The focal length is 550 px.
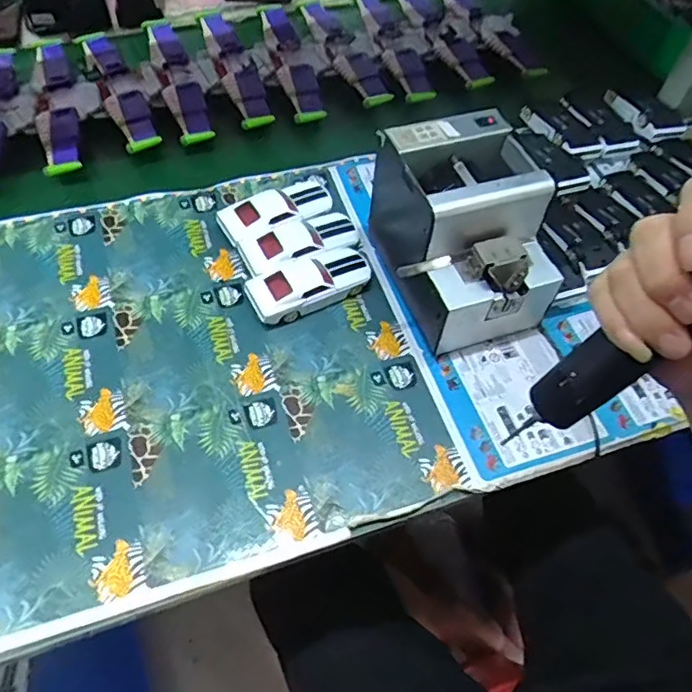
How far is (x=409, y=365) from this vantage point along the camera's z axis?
21.79 inches

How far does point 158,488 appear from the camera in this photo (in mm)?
477

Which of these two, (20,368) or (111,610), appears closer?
(111,610)

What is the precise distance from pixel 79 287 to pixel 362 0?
0.72 m

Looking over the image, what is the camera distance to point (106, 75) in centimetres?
76.2

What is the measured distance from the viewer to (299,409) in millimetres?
524

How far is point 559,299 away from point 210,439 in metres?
0.38

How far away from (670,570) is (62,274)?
123.1 centimetres

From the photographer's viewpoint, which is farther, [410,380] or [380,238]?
[380,238]

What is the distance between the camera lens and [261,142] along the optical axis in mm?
786

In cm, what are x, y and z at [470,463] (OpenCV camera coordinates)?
(11.3, 10.6, 49.7)

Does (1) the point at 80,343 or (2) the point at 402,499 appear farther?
(1) the point at 80,343

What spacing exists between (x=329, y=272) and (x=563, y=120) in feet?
1.40

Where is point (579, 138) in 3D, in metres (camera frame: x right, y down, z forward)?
(0.313, -0.278, 0.738)

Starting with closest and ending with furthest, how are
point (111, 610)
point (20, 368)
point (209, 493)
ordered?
point (111, 610) < point (209, 493) < point (20, 368)

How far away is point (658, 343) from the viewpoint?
26.8 cm

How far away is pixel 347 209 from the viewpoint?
68.0cm

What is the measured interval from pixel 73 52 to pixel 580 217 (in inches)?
29.59

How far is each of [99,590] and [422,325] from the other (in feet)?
1.24

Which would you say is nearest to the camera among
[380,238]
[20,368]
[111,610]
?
[111,610]

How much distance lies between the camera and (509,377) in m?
0.55

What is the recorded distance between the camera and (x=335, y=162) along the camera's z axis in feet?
2.38

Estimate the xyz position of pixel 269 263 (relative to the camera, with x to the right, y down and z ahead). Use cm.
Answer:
(-8.1, -8.7, 58.4)
